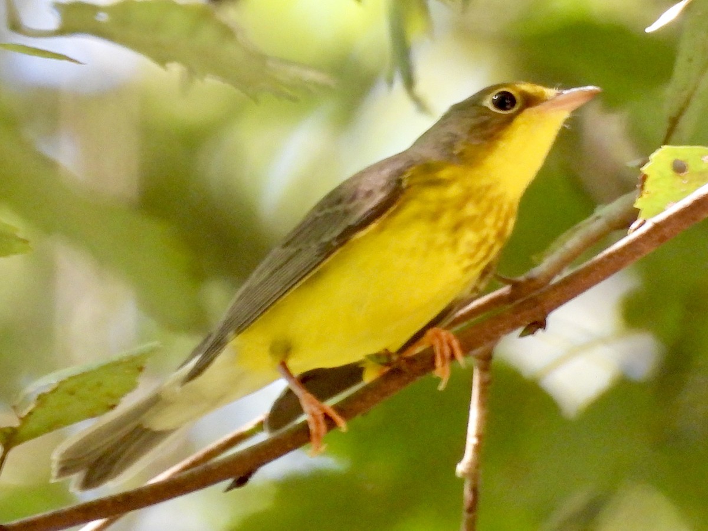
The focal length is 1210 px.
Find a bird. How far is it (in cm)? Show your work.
Pixel: (354, 273)
Edge pixels: (74, 485), (592, 86)
Size in pixels = √((592 − 74)² + (485 − 86)²) = 654 px
Physical size ≈ 12.8 cm
Depth = focal length × physical size / size in pixels = 1210 × 12.8 / 654 = 23.7 cm
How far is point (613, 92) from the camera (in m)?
0.249
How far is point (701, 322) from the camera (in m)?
0.237
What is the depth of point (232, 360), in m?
0.248
